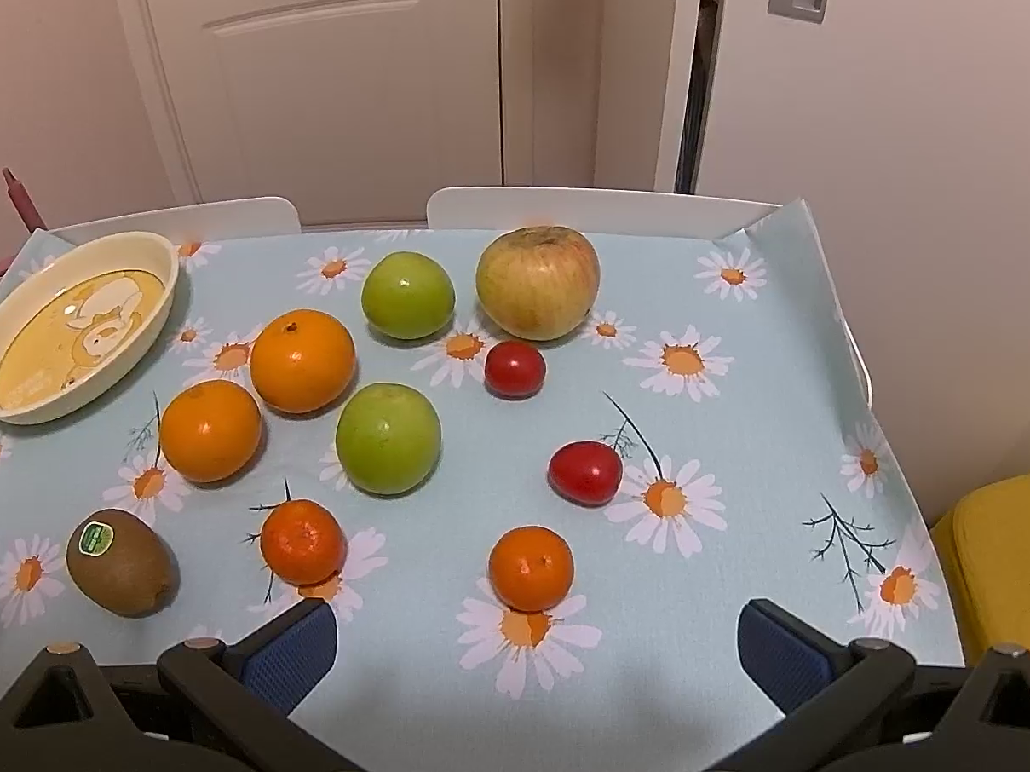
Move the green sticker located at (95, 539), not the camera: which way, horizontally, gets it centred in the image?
right
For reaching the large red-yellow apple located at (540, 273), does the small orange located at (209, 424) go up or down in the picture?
up
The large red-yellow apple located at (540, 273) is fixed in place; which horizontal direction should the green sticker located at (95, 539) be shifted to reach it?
right
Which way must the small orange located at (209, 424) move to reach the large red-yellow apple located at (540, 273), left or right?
right
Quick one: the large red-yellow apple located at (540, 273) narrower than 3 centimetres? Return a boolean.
false
